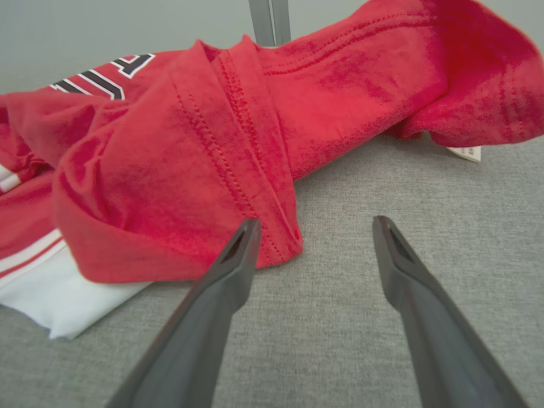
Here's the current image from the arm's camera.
* **lens-to-point (263,314) distance (centimetres):** 12
* **the table at (453,187) z-depth (centimetres):** 15
* **point (498,272) vs point (66,45) nearer:** point (498,272)
